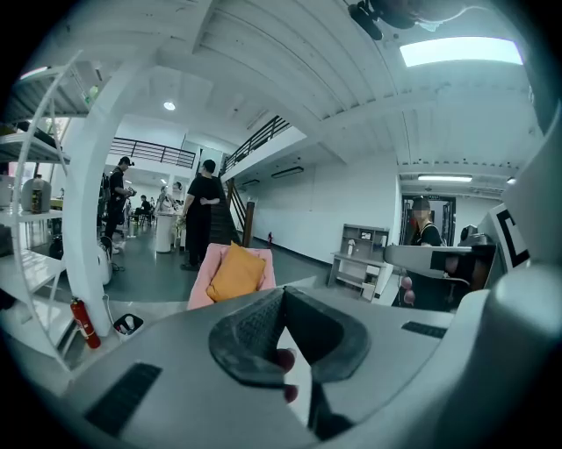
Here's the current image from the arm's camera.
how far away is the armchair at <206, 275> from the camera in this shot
~0.95 m.
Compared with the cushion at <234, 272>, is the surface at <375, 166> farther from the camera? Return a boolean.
True
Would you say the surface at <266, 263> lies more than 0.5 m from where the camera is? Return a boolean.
True
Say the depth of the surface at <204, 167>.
~1.75 m.
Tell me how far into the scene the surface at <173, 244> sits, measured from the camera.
~2.50 m.
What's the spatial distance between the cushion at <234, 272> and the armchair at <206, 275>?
~0.24 m.
